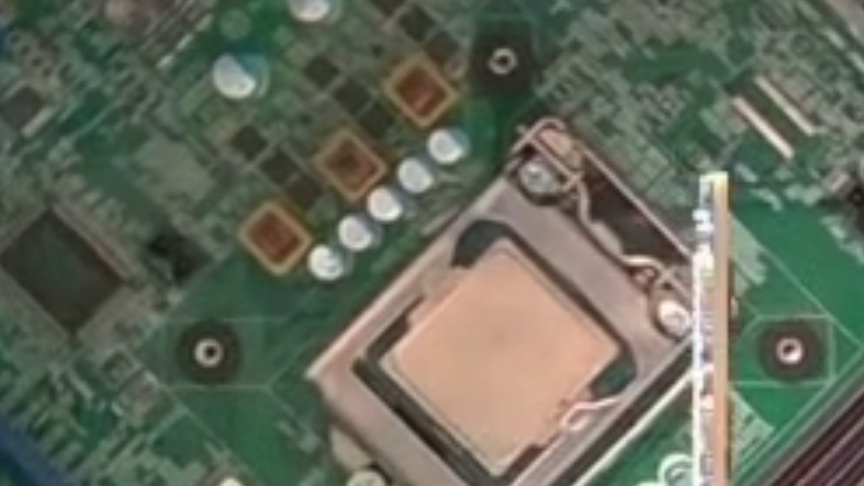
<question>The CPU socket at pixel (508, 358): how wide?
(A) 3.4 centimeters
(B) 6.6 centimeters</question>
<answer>(B) 6.6 centimeters</answer>
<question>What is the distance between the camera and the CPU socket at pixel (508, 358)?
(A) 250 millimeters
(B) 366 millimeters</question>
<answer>(A) 250 millimeters</answer>
